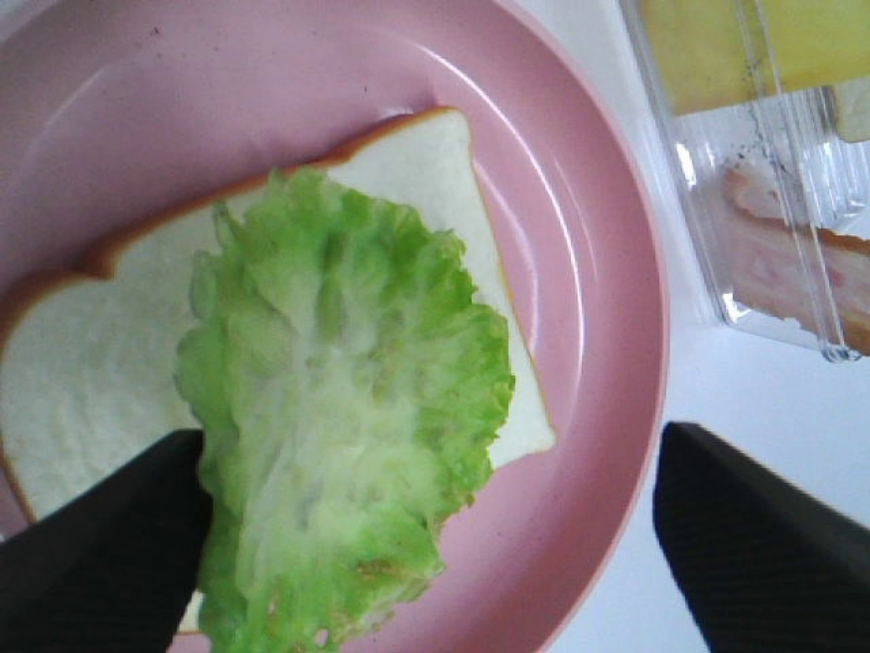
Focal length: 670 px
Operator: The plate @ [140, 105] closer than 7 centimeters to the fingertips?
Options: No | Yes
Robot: No
